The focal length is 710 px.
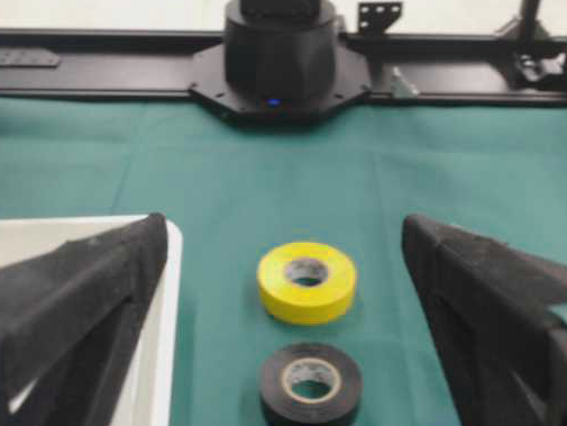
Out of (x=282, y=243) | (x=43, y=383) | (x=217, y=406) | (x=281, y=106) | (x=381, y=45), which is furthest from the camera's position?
(x=381, y=45)

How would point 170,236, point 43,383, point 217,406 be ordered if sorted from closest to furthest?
point 43,383 → point 217,406 → point 170,236

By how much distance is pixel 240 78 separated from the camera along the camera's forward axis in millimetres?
768

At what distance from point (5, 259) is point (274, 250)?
20.8 centimetres

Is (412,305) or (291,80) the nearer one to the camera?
(412,305)

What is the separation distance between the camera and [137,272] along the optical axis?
0.458 ft

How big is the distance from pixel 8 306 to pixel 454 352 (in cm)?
8.2

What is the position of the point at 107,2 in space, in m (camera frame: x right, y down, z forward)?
(-0.734, -0.874, 2.956)

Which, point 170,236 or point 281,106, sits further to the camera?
point 281,106

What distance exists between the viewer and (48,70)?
852 millimetres

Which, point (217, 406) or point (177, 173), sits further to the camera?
point (177, 173)

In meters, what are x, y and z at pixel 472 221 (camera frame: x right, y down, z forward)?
(0.165, 0.008, 0.627)

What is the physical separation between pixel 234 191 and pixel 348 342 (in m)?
0.21

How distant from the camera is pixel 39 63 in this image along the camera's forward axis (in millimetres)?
863

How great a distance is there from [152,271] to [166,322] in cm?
32.4

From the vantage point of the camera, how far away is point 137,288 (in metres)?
0.14

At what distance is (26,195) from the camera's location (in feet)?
2.14

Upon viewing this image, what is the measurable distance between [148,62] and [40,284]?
0.80m

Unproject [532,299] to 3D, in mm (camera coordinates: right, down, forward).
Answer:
(36, 13, 105)

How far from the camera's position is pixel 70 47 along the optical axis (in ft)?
2.97

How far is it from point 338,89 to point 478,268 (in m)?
0.68

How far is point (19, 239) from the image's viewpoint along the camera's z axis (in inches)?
21.45

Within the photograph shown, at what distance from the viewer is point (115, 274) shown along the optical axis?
125 mm
